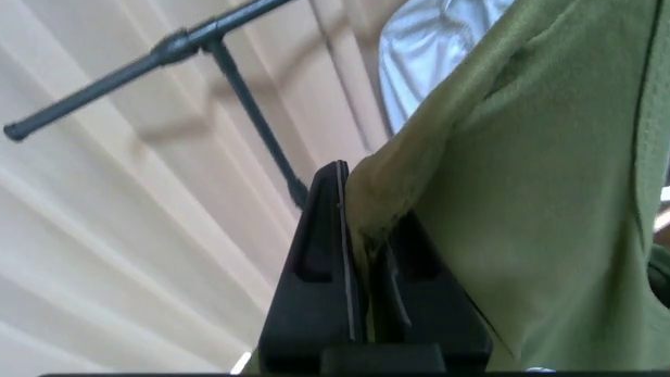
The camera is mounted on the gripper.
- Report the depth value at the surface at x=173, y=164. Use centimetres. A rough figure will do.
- 71cm
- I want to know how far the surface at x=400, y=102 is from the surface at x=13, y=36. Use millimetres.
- 655mm
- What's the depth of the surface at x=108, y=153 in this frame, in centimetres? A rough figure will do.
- 70cm
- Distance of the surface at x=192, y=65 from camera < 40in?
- yep
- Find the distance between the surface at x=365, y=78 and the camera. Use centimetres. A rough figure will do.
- 69cm
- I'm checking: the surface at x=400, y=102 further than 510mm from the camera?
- yep
